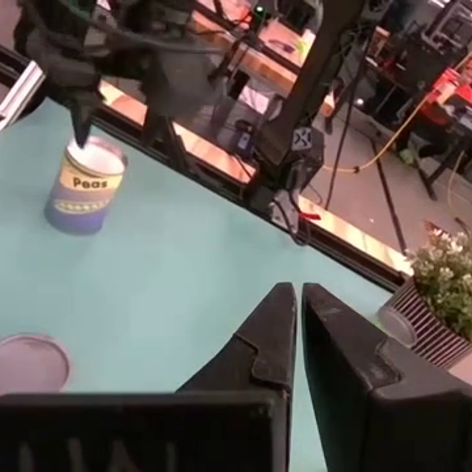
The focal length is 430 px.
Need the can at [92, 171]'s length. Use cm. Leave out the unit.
11.3
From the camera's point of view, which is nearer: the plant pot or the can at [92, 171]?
can
